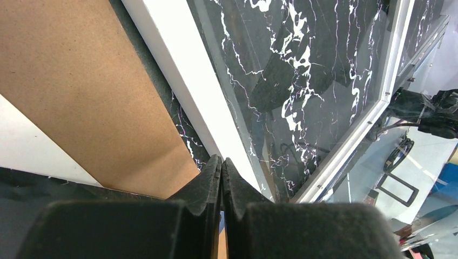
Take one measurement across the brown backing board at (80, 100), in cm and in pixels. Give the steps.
True size ≈ 5.7 cm
Endpoints: (36, 124), (143, 68)
Apparent size = √((143 - 36)² + (124 - 68)²) = 121 px
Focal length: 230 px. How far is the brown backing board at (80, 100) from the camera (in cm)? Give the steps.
Distance = focal length × true size / apparent size = 230 × 5.7 / 121 = 10.8 cm
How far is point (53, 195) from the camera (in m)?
0.120
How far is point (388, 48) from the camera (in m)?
0.349
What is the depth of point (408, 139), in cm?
84.3
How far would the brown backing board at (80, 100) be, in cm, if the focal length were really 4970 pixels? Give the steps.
Distance = focal length × true size / apparent size = 4970 × 5.7 / 121 = 234.1 cm
